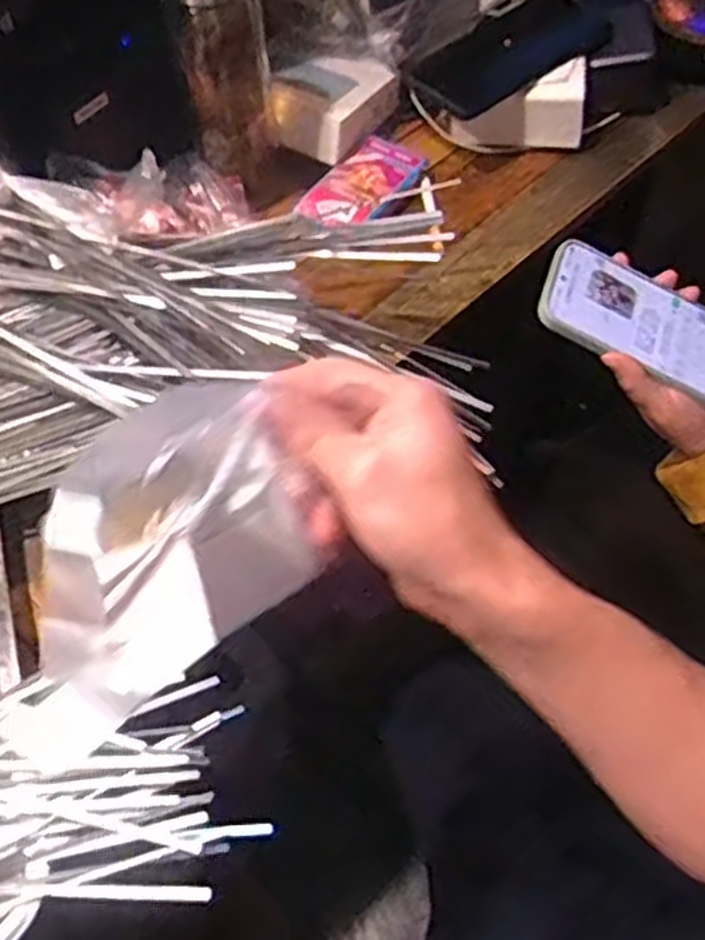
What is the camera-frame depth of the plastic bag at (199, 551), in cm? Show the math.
Edges: (39, 647), (284, 462)
True size across the line of sight ≈ 12.7 cm
Size in pixels = √((284 − 39)² + (647 − 462)²) = 307 px
Focal length ≈ 890 px
Depth = focal length × true size ÷ size in pixels = 890 × 12.7 ÷ 307 = 36.8 cm
